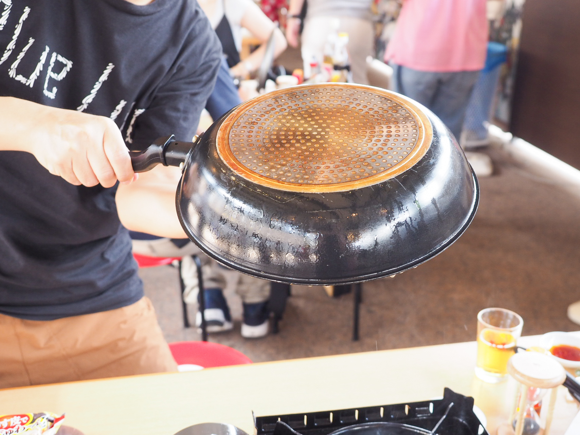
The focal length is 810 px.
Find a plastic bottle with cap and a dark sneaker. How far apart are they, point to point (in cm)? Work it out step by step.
Plastic bottle with cap: pixel (342, 58), depth ≈ 300.7 cm
Dark sneaker: pixel (215, 312), depth ≈ 282.9 cm
Gap in the image plane ≈ 102.5 cm
Depth gap = 300.7 - 282.9 = 17.8 cm
Distance = √(gap in the image plane² + depth gap²) = √(102.5² + 17.8²) = 104.0 cm
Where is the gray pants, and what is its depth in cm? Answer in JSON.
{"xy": [208, 271], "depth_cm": 286.6}
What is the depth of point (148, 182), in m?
1.769
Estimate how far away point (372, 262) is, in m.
1.386
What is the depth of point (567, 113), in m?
3.628
